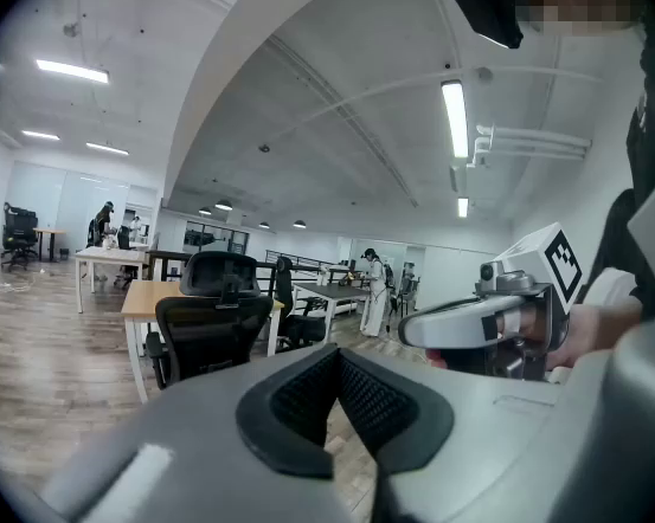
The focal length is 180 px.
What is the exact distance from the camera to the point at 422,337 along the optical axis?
0.12 metres

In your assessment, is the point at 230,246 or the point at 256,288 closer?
the point at 256,288

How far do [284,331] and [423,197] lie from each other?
520.8 centimetres

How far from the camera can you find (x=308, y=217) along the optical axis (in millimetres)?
6795

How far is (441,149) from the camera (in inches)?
103.28

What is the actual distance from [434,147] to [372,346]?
12.032 ft

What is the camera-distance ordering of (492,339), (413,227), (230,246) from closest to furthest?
(492,339) < (413,227) < (230,246)

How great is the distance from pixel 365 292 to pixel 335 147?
309.2cm

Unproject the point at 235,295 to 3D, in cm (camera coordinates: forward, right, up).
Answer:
(67.0, -37.0, -13.5)

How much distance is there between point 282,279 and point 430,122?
316.5cm

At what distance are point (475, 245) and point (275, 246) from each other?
6893 millimetres

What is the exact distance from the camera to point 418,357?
2.34 metres

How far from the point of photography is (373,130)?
260.1 cm

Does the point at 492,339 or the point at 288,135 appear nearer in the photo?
the point at 492,339

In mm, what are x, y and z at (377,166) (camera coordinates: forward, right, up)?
(3889, 1177, 2297)

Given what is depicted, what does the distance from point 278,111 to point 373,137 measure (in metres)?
1.75

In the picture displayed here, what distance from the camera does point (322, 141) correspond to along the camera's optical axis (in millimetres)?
3314

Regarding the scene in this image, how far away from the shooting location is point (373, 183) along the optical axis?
4.89m

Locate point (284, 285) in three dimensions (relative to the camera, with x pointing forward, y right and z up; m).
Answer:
(2.003, -0.486, -0.277)

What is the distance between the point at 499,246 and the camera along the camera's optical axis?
3885 millimetres

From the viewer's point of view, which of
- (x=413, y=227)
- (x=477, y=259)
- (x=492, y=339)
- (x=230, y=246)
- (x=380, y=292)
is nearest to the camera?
(x=492, y=339)

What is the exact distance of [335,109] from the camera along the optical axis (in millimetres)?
2174
